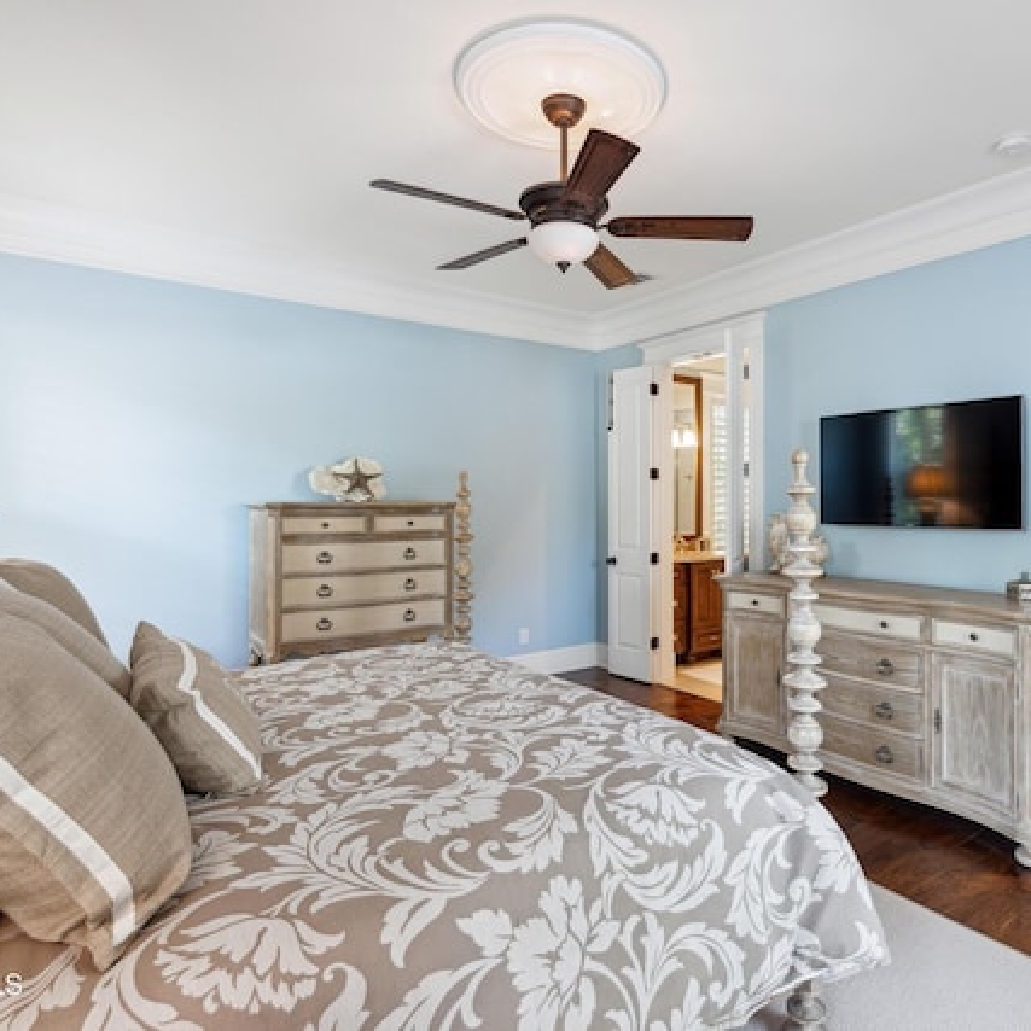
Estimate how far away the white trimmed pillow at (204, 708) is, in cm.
147.9
